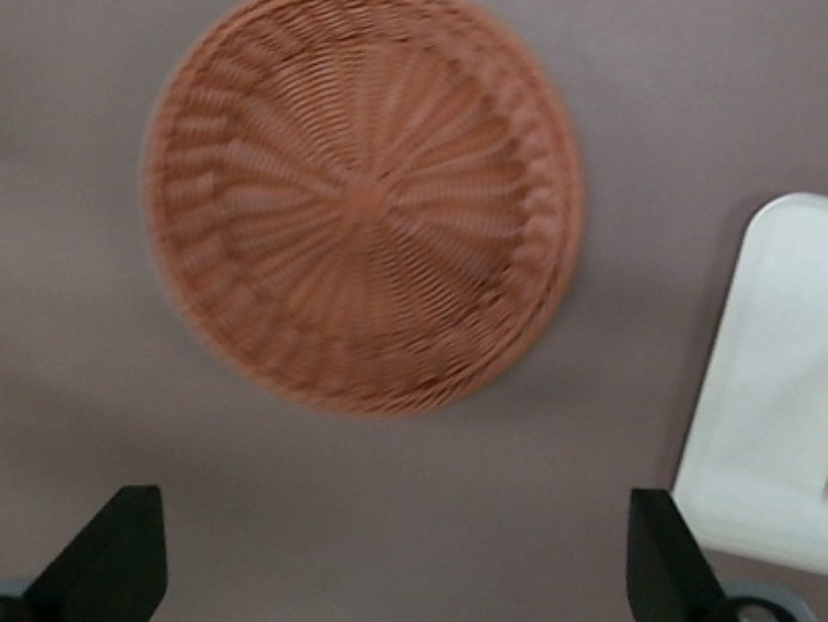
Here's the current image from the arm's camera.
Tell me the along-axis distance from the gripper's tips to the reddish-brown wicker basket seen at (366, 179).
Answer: about 40.5 centimetres
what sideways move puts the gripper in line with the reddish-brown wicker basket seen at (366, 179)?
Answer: left: 5.2 centimetres
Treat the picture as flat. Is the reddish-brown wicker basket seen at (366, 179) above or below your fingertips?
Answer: above
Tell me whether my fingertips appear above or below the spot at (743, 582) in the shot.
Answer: above
